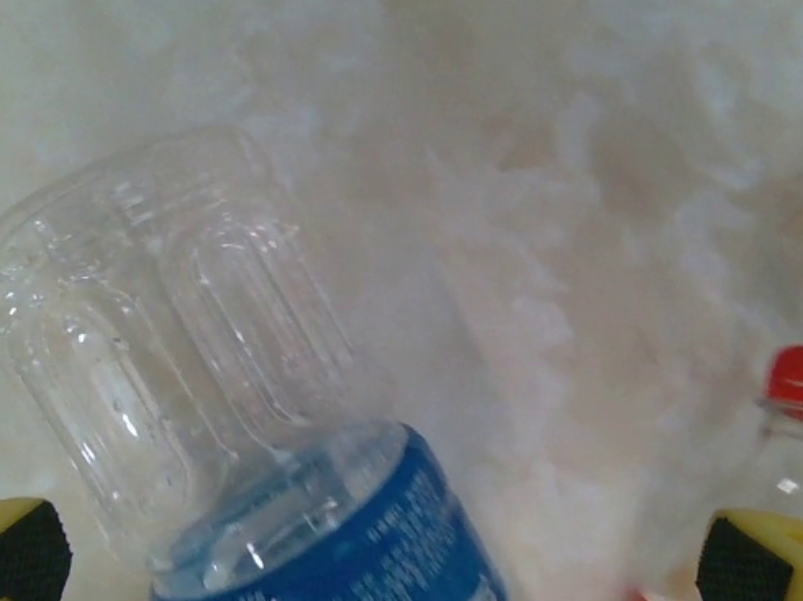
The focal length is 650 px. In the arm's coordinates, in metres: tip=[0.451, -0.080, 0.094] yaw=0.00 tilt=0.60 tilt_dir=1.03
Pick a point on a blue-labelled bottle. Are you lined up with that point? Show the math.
Blue-labelled bottle: pixel (256, 442)
Going straight down, the gripper lands at: (344, 505)
Error right in the picture ≈ -0.006 m
Error up in the picture ≈ 0.002 m
Picture right, in the arm's axes = (cos(yaw), sin(yaw)) = (cos(0.00), sin(0.00)) = (1.000, 0.000)
Picture up, in the arm's axes = (-sin(yaw), cos(yaw)) = (0.000, 1.000)
Move = error right × picture right + error up × picture up = -0.006 × (1.000, 0.000) + 0.002 × (0.000, 1.000) = (-0.006, 0.002) m
Goal = tip + move = (0.451, -0.080) + (-0.006, 0.002) = (0.445, -0.078) m
Length of the move = √((-0.006)² + 0.002²) = 0.006 m
Lined up (within 0.02 m)? 0.006 < 0.02, so yes
